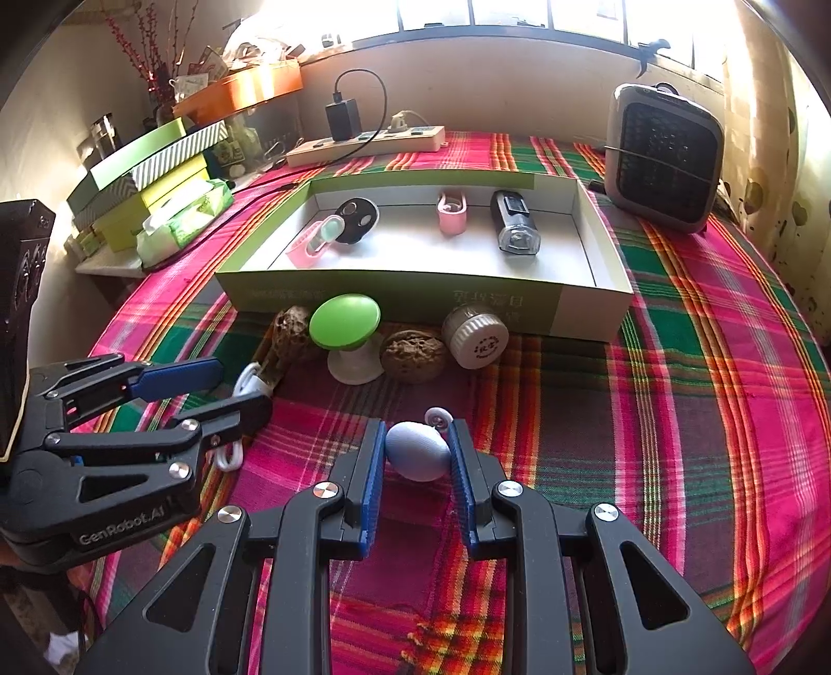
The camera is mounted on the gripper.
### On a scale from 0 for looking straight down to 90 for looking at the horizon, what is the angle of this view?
42°

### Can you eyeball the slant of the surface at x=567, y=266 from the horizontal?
1°

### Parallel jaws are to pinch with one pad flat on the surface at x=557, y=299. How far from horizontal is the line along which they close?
1°

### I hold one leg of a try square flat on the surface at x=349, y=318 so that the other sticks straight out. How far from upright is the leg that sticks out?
2°

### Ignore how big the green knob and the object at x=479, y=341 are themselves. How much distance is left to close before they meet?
31 millimeters

